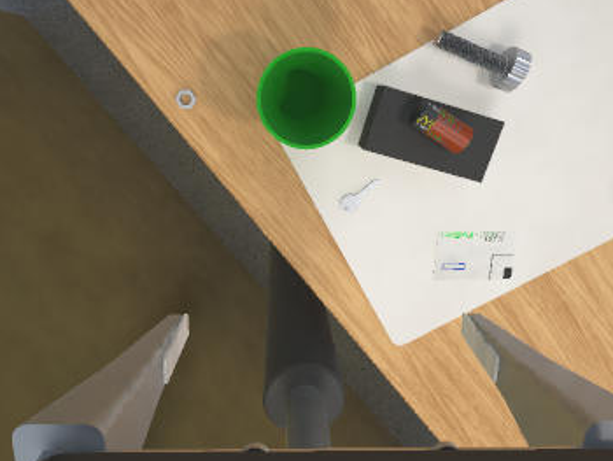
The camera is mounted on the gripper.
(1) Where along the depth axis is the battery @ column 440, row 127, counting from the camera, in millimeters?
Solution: approximately 365 millimeters
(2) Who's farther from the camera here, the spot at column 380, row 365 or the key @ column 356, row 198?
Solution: the spot at column 380, row 365
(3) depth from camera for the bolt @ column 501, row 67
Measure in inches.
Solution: approximately 14.9 inches
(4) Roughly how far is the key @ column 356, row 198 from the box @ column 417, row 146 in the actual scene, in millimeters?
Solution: approximately 79 millimeters
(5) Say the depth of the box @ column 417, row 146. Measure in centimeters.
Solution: approximately 39.5 centimeters
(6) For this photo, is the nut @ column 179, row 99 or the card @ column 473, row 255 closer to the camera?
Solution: the nut
